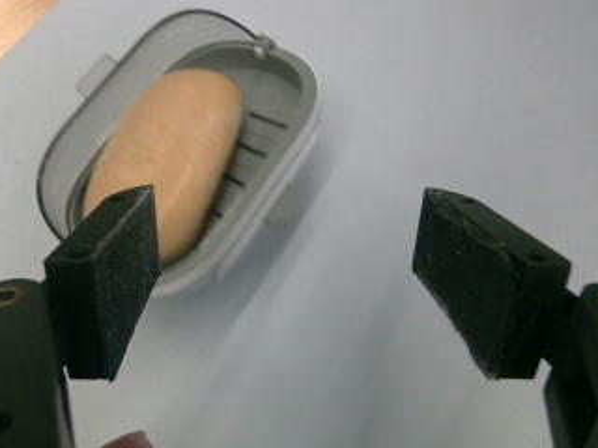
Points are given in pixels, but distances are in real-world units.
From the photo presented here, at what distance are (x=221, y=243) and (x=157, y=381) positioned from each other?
79 mm

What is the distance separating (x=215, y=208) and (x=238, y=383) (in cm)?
8.4

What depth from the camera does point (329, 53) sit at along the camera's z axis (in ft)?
0.794

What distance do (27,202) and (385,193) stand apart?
0.191 meters

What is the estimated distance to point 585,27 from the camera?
25.7 centimetres

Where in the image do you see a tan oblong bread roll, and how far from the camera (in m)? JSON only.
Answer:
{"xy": [170, 155], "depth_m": 0.162}

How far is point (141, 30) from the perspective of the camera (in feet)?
0.775

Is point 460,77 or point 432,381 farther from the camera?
point 460,77

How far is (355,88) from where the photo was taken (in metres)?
0.237

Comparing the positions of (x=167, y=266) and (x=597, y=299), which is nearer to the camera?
(x=597, y=299)

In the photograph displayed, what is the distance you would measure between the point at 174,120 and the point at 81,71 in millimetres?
106

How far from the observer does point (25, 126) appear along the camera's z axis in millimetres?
213

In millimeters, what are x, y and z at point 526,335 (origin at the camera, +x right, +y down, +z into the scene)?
(41, 20, 77)

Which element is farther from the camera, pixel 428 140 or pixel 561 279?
pixel 428 140

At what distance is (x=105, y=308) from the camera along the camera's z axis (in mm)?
72

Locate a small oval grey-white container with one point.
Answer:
(277, 140)

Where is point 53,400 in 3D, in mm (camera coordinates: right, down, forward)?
(-31, 22, 48)

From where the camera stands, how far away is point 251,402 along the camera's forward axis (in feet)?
0.617

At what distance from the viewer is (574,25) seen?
257 mm
